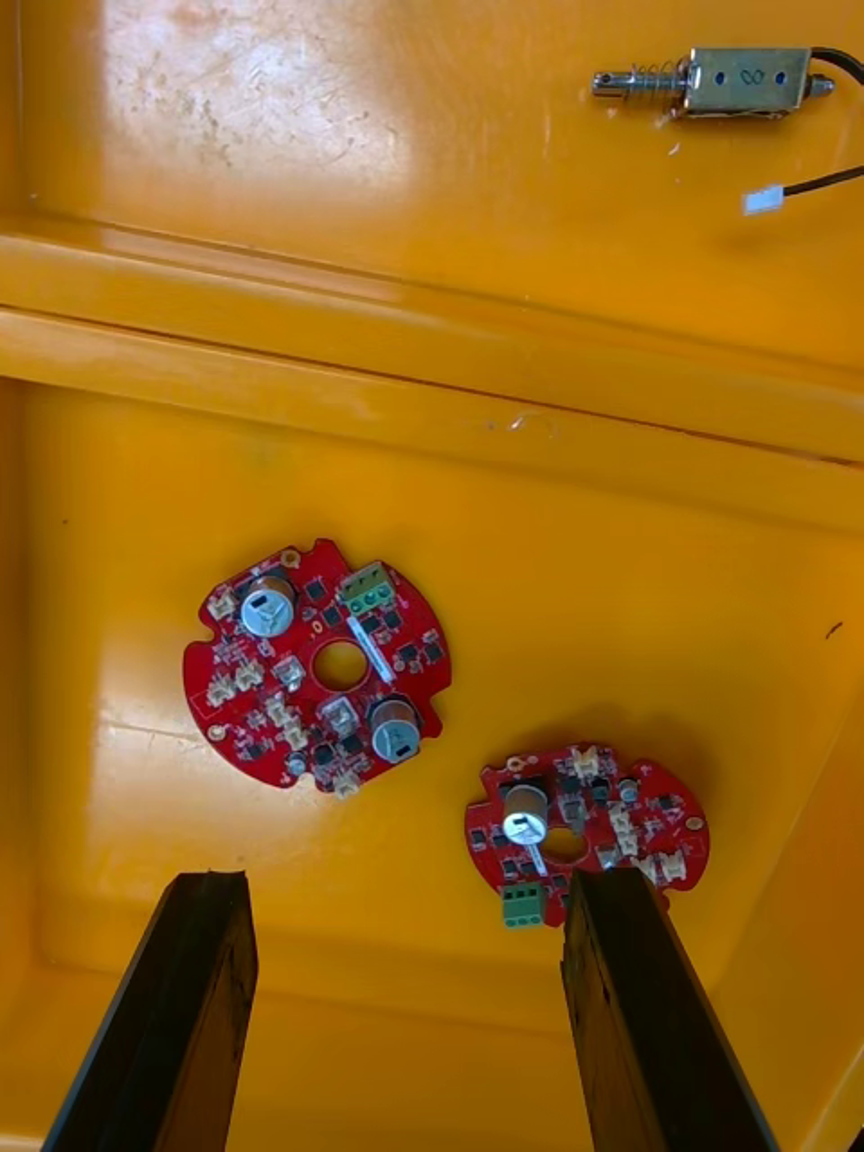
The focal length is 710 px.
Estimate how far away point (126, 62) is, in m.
0.193
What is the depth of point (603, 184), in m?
0.200
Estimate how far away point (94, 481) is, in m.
0.235
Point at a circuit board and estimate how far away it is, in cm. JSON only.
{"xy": [260, 690], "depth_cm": 24.5}
